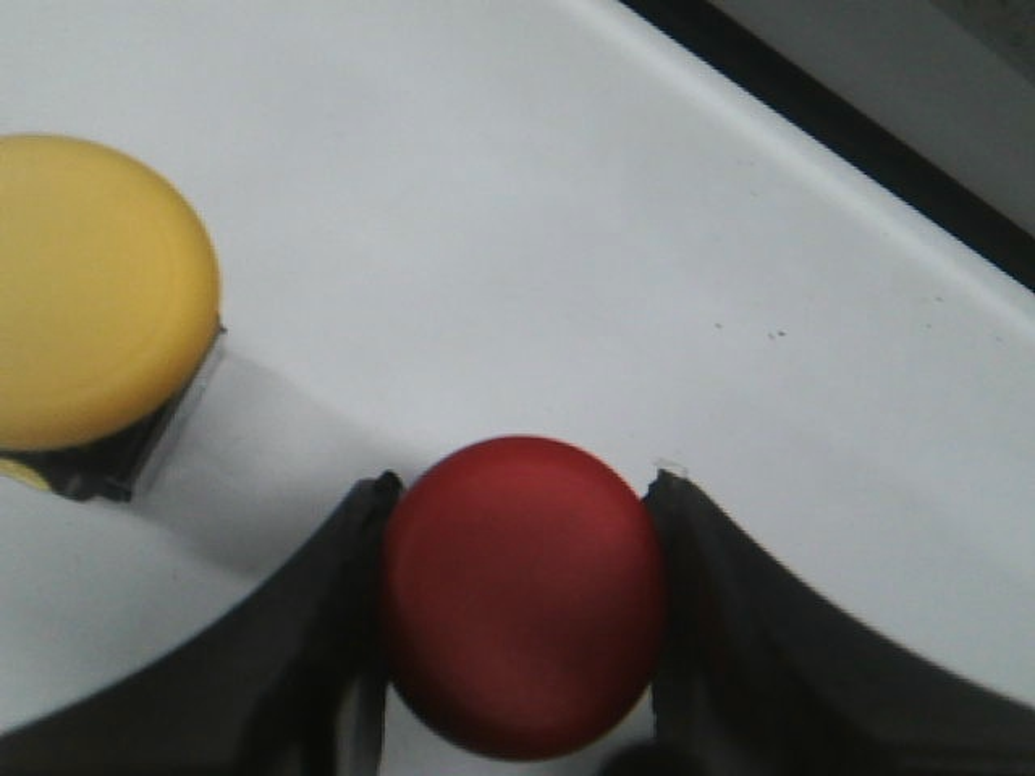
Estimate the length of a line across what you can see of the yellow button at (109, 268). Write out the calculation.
True span ≈ 3.5 cm
Edges: (109, 149), (109, 432)
Apparent span = 432 − 149 = 283 px
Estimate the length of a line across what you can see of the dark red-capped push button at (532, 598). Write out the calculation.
True span ≈ 3.5 cm
Edges: (384, 598), (665, 598)
Apparent span = 665 − 384 = 281 px
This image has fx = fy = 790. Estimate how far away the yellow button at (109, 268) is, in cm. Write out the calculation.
Depth = focal length × true span ÷ apparent span = 790 × 3.5 ÷ 283 = 9.8 cm
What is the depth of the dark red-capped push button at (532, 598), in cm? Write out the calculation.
Depth = focal length × true span ÷ apparent span = 790 × 3.5 ÷ 281 = 9.8 cm
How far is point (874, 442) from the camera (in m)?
0.225
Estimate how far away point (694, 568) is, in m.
0.096
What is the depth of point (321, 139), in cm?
18.9
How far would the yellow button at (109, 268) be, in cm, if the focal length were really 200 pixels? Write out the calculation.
Depth = focal length × true span ÷ apparent span = 200 × 3.5 ÷ 283 = 2.5 cm
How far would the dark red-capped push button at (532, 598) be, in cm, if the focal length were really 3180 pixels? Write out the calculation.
Depth = focal length × true span ÷ apparent span = 3180 × 3.5 ÷ 281 = 39.6 cm
